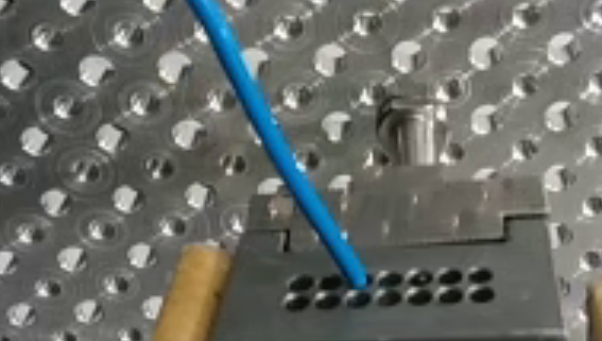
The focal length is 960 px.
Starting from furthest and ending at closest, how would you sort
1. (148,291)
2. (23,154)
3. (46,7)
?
1. (148,291)
2. (23,154)
3. (46,7)

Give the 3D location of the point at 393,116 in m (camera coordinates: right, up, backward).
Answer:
(0.024, 0.014, -0.247)

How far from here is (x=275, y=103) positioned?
0.829ft

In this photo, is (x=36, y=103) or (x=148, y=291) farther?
(x=148, y=291)

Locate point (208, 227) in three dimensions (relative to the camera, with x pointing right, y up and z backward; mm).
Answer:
(-26, -16, -277)

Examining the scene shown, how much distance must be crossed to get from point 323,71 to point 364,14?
1.9 centimetres

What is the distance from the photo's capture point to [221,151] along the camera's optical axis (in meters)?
0.262

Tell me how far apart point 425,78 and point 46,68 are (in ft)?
0.316

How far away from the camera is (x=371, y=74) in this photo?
9.67 inches

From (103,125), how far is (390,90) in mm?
76

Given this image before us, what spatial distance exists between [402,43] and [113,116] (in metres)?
0.079

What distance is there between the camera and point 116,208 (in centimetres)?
27.6

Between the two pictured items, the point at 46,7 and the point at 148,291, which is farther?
the point at 148,291

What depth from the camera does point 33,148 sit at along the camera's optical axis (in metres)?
0.268

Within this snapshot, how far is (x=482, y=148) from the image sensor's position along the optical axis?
10.03 inches

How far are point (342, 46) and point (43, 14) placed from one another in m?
0.074

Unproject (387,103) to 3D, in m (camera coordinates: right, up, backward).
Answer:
(0.022, 0.017, -0.249)

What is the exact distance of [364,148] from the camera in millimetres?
258

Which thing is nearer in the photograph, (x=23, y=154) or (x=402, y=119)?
(x=402, y=119)

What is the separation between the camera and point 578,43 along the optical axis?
23.5 cm

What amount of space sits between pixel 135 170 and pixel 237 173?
2.7 centimetres

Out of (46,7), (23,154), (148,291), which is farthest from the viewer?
(148,291)

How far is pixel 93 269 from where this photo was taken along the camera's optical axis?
28.9cm
